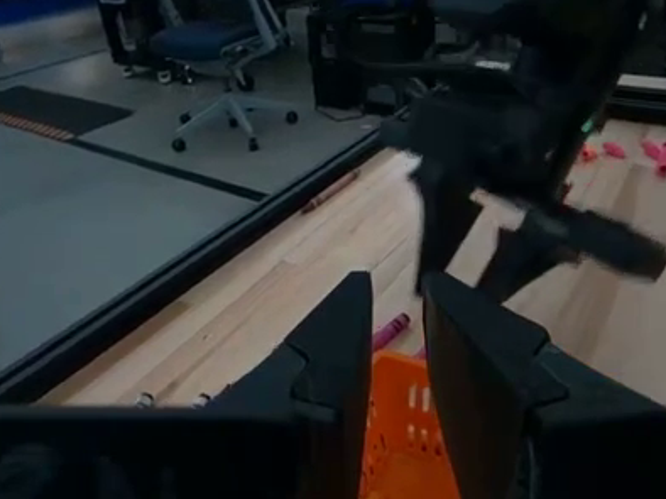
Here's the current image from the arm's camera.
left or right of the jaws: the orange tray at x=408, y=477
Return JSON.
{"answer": "right"}
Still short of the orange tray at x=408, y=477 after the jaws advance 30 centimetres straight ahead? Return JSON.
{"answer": false}
